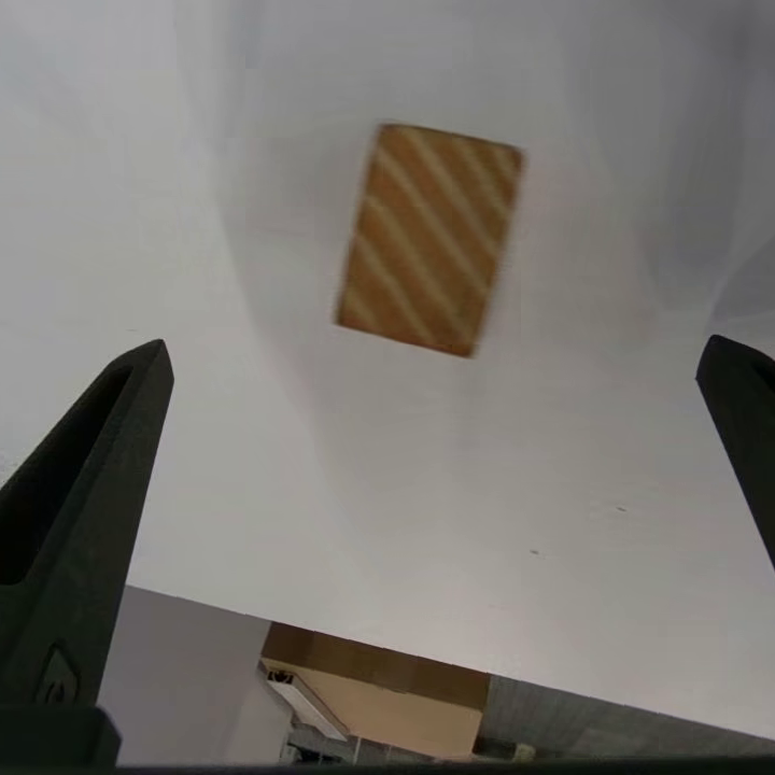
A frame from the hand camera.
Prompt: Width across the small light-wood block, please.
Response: 2.5 centimetres

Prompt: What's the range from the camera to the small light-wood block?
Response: 11.5 centimetres

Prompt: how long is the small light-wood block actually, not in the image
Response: 3.5 centimetres

